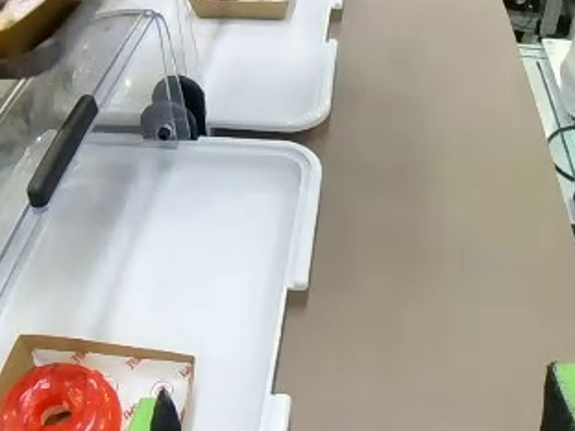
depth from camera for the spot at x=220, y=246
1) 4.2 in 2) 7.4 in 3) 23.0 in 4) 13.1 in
3) 23.0 in
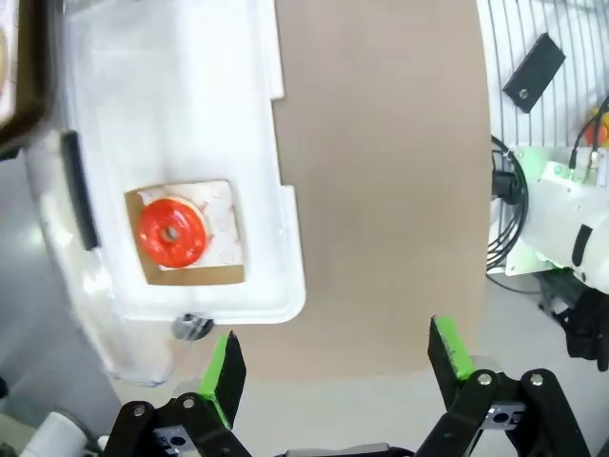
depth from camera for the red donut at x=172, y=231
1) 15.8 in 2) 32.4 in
1) 15.8 in
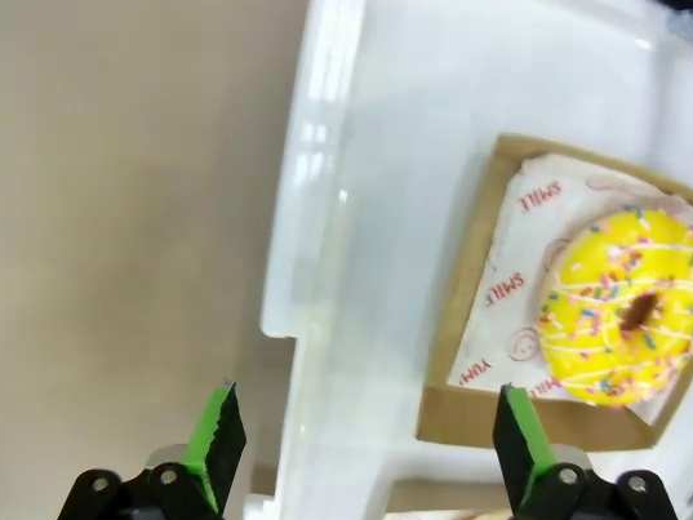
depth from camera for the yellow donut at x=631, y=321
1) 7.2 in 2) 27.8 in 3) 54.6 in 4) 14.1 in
1) 7.2 in
